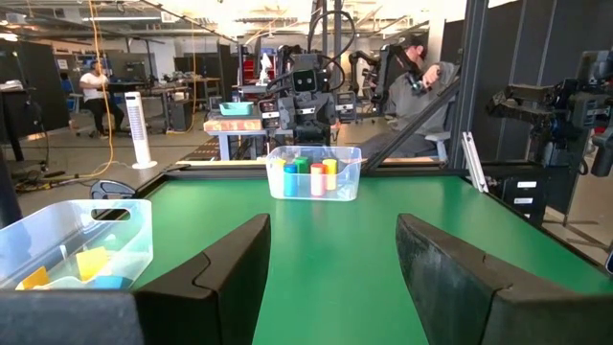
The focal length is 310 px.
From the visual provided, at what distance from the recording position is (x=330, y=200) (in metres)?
0.626

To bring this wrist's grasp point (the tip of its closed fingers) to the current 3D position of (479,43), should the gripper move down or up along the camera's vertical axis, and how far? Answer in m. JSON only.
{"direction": "up", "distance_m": 0.308}

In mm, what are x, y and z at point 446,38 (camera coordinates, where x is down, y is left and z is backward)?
(-1402, -1420, -3167)

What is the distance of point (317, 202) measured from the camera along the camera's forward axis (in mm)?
617

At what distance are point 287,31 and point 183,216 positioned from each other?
401.3cm

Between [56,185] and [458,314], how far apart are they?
4.225 meters

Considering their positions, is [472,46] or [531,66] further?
[531,66]

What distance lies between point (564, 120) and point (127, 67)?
5146mm

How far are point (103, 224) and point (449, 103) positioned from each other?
737 millimetres

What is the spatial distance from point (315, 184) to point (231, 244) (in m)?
0.538

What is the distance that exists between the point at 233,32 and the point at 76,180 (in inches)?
105.65

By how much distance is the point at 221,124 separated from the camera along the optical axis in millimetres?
1819

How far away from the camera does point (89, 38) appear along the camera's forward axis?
443.8 cm

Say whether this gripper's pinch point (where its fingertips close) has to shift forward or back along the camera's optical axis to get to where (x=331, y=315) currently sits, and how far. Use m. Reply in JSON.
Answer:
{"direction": "forward", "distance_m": 0.218}

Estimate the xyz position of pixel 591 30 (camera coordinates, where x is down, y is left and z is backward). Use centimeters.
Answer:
(-100.4, -195.9, -213.4)

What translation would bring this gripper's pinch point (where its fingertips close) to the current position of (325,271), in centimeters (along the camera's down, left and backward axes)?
(10.6, -1.1, -29.2)

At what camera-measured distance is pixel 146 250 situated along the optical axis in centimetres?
42.4

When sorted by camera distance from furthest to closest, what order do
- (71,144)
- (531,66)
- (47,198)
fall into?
(71,144) > (47,198) > (531,66)

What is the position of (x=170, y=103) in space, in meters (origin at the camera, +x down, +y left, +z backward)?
(-1.080, 2.084, -4.684)

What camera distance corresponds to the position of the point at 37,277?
35.9cm

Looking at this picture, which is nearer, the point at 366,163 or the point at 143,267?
the point at 143,267

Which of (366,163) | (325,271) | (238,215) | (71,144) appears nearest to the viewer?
(325,271)

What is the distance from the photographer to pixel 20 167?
358.0 centimetres

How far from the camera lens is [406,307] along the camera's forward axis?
1.108 feet

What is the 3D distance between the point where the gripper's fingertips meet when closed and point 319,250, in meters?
0.353

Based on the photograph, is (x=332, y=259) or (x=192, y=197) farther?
(x=192, y=197)

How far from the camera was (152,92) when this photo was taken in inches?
179.37
